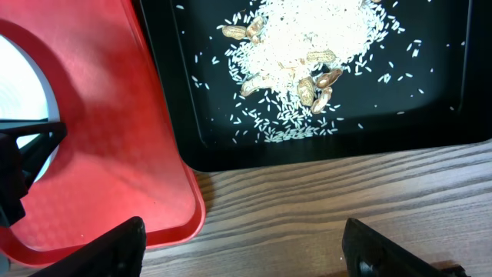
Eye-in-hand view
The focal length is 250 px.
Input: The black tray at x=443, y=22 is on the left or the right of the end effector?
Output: right
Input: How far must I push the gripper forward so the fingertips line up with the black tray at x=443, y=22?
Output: approx. 156 millimetres
